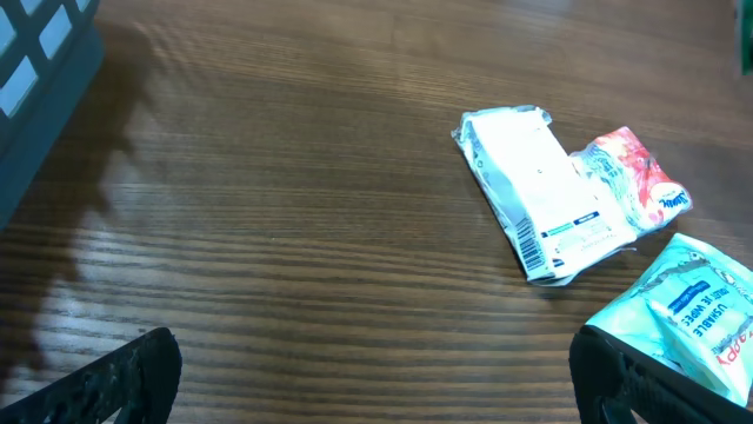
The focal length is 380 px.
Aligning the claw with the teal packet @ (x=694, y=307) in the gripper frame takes 6.3 inches right and 2.2 inches down.
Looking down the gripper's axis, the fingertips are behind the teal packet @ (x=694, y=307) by 3.2 inches.
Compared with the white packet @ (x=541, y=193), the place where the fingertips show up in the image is lower.
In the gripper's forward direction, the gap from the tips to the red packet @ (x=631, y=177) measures 6.7 inches.
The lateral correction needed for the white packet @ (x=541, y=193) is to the right.
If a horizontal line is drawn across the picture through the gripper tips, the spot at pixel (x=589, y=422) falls below it.
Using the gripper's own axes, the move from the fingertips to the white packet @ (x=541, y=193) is 4.0 inches right, 0.8 inches down and 5.7 inches forward.
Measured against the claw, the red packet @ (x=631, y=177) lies right.
